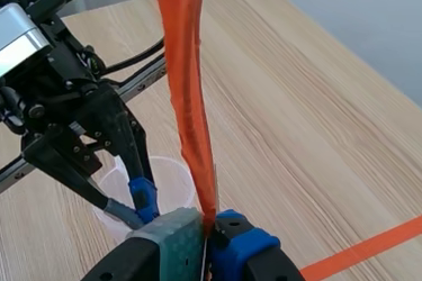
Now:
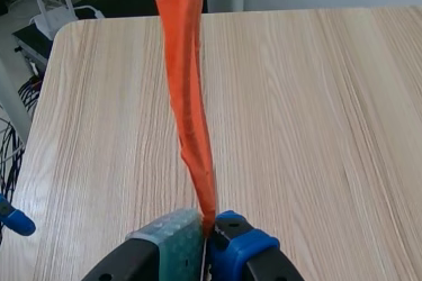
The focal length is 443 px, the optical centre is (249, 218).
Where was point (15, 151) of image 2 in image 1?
out of view
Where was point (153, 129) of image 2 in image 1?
hidden
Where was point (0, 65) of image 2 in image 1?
out of view
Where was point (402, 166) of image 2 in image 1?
[232, 78]
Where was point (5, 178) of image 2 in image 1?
out of view
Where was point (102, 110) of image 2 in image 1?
out of view
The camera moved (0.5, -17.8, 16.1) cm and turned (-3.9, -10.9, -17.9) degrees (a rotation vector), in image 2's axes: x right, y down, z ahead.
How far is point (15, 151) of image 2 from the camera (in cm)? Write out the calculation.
In image 1: out of view, so can't triangulate
Depth ≈ 113.3 cm
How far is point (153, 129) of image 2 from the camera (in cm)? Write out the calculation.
In image 1: hidden, so can't triangulate
Depth ≈ 50.5 cm
